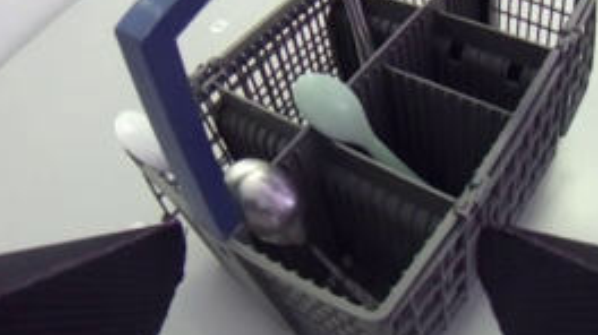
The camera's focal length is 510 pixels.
If I'm looking through this camera, how far away is the spot at (91,23)? No need to be exact. Use a full sentence.
The spot at (91,23) is at a depth of 57cm.
If I'm looking through this camera, how far away is the spot at (558,256)? No need to be exact. Use a full sentence.
The spot at (558,256) is at a depth of 7cm.
If I'm looking through this camera, how far away is the spot at (78,193)? No need to be exact. Use a full sentence.
The spot at (78,193) is at a depth of 39cm.
